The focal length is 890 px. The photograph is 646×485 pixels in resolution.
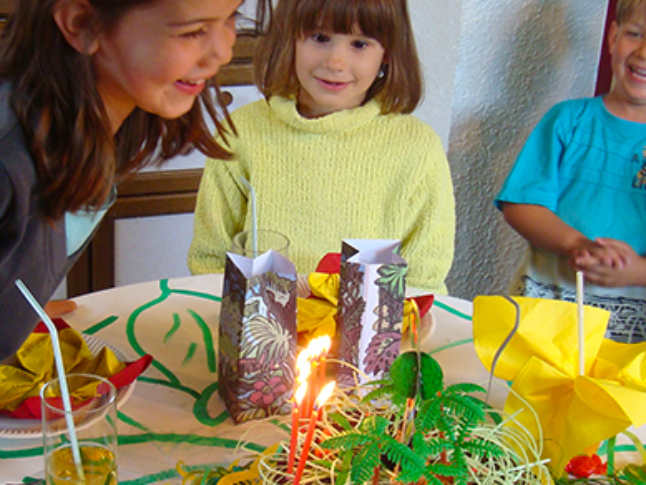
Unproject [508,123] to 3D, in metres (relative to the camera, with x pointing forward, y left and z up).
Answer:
(2.07, -0.42, 0.27)

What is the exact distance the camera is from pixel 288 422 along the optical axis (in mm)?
940

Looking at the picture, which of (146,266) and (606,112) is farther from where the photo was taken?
(146,266)

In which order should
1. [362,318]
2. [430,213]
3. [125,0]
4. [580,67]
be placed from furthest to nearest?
[580,67]
[430,213]
[362,318]
[125,0]

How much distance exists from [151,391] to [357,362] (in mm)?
233

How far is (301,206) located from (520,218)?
1.48 feet

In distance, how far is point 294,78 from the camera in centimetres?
155

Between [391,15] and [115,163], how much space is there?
651mm

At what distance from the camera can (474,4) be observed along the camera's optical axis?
1916mm

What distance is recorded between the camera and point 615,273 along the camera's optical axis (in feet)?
5.42

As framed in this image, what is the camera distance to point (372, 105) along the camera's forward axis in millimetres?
1564

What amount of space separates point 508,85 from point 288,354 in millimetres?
1287

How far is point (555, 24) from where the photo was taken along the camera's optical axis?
1986 millimetres

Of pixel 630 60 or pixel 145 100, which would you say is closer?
pixel 145 100

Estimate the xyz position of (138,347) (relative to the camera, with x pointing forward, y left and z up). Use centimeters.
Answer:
(107, 23, -13)

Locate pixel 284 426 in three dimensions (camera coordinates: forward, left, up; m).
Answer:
(0.93, 0.04, -0.19)

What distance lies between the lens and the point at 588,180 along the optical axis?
175 cm

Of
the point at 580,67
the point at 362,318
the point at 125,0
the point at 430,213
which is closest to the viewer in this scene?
the point at 125,0

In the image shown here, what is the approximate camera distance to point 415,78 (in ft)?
5.11

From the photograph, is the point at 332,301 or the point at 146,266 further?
the point at 146,266

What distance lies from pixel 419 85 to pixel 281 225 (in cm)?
34

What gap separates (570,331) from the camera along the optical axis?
3.04 feet

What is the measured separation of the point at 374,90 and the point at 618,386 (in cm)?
86
